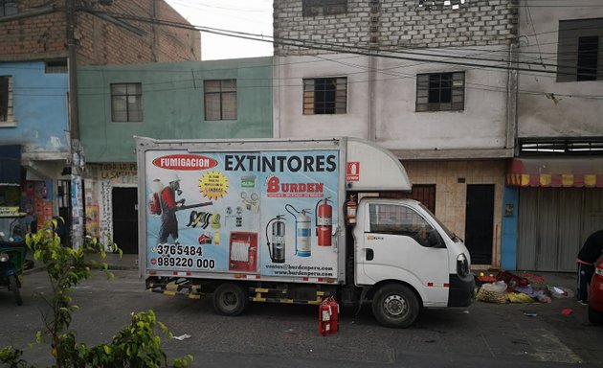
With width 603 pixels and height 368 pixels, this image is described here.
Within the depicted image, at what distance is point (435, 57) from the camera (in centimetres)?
1102

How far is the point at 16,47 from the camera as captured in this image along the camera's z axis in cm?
1267

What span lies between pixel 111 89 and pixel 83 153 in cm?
235

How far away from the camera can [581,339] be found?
6059mm

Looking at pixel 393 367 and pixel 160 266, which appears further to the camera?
pixel 160 266

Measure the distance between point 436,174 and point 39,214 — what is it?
1282cm

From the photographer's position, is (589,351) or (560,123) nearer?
(589,351)

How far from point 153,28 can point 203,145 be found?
12408mm

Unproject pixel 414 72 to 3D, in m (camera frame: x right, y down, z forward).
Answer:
(3.16, -3.11, 11.11)

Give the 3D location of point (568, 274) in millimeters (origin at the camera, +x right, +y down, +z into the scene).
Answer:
(7165, 2431, 10711)

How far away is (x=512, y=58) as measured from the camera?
10625 mm

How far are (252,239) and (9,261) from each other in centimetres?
487

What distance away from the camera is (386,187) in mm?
6324

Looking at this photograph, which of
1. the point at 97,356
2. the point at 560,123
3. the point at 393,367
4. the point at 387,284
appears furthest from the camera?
the point at 560,123

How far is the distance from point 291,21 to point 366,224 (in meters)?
7.81

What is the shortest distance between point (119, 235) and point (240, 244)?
325 inches

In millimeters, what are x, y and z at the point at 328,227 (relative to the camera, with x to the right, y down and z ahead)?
(441, 704, 6438)

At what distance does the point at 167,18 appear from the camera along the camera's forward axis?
18.1 m

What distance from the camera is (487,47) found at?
424 inches

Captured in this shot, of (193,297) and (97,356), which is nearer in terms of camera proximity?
(97,356)

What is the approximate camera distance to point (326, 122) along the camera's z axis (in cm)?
1159

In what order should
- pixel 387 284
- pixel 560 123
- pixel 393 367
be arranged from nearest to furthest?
pixel 393 367, pixel 387 284, pixel 560 123

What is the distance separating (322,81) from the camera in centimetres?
1167
